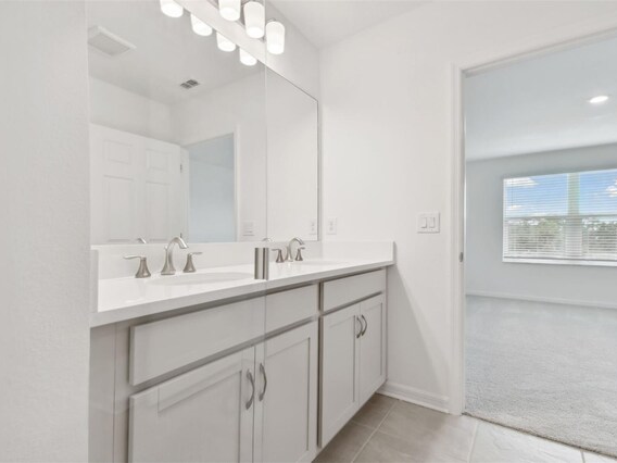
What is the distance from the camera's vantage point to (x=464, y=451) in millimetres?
1461

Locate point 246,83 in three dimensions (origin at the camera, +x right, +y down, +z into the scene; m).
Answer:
(-0.31, -0.74, 1.60)

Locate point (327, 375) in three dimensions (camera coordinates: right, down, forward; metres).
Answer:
(0.08, 0.61, 1.35)

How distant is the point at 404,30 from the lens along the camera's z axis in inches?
78.9

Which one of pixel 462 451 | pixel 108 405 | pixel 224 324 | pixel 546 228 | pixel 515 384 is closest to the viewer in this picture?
pixel 108 405

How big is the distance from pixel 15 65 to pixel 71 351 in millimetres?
440

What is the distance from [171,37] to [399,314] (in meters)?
1.82

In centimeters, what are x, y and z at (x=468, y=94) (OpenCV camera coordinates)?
(151, -130, 307)

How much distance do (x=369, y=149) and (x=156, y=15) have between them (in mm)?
1377

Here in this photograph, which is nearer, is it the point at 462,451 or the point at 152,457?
the point at 152,457

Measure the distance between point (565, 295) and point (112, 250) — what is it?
5875 mm

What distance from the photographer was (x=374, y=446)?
1489 mm

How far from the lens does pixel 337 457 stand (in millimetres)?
1406

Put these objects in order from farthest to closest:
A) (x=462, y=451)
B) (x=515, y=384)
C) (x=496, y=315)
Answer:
(x=496, y=315) → (x=515, y=384) → (x=462, y=451)

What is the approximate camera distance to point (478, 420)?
1.71m

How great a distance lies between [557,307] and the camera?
4.57 m

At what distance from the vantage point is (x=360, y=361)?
5.34ft

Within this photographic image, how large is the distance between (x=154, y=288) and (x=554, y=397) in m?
2.32

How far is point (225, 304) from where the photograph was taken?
0.91 metres

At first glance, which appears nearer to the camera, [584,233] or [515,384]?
[515,384]

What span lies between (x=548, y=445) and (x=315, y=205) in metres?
1.76

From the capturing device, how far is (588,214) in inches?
183
